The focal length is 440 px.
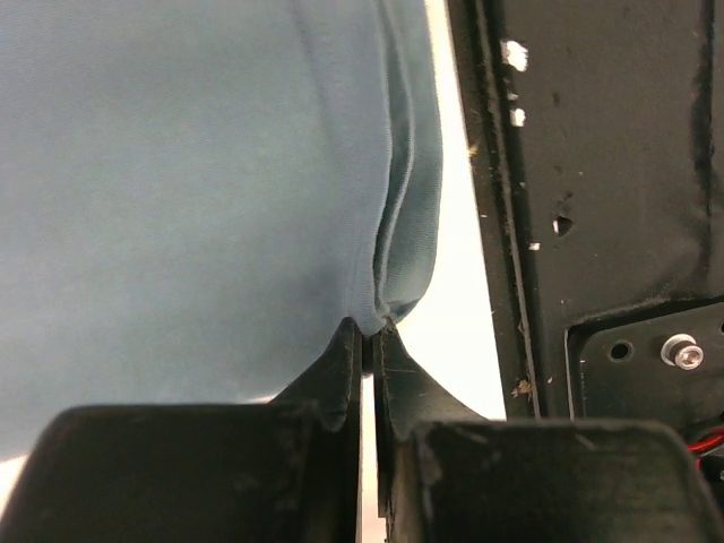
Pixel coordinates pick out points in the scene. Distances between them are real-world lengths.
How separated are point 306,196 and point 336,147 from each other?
0.019 metres

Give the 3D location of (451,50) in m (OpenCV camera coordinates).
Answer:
(0.026, -0.069, 0.136)

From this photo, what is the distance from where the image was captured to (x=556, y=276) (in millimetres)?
159

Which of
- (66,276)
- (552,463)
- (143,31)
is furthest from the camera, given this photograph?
(66,276)

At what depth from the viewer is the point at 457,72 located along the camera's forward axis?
138mm

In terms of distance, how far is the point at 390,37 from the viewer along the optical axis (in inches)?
5.16

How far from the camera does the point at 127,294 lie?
154 mm

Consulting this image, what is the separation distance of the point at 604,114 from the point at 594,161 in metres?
0.015

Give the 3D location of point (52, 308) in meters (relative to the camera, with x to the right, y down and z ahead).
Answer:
(-0.111, 0.013, 0.154)

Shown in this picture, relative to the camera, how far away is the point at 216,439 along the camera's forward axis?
0.033 m

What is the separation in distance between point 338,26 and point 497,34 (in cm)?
4.9

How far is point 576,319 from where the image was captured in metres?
0.165

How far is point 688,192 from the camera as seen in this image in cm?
15.0

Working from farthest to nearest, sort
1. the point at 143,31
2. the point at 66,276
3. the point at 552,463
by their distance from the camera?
1. the point at 66,276
2. the point at 143,31
3. the point at 552,463

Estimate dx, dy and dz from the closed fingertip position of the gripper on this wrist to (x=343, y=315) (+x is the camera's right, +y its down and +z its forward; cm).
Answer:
(-1.0, -0.4, 0.9)

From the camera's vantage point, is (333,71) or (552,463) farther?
(333,71)

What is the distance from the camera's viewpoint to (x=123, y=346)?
0.521ft

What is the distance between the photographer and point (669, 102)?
0.141 meters

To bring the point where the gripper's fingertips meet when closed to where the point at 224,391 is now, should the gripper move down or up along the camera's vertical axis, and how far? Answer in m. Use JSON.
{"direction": "down", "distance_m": 0.026}

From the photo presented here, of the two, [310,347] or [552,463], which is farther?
[310,347]

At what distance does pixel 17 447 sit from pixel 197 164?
13.2 cm

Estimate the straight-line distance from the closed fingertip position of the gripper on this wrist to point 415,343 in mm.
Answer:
26

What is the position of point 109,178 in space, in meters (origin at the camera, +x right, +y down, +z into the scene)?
(-0.084, -0.030, 0.142)

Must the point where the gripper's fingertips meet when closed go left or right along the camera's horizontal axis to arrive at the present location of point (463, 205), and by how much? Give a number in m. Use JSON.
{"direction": "right", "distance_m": 0.032}

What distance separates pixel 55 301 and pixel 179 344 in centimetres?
4.4

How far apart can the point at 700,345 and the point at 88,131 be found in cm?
22.5

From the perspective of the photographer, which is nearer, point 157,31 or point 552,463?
point 552,463
